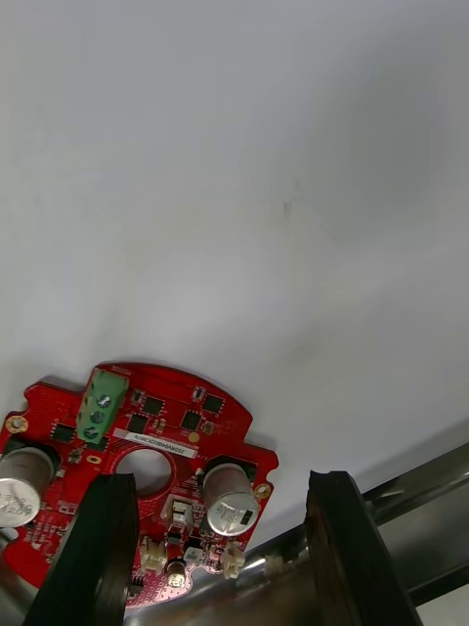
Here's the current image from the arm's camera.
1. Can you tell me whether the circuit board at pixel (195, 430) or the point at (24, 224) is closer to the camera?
The point at (24, 224)
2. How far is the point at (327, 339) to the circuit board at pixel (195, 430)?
0.052 m
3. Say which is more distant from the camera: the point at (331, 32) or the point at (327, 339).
The point at (327, 339)
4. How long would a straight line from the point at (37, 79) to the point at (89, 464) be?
0.109 m
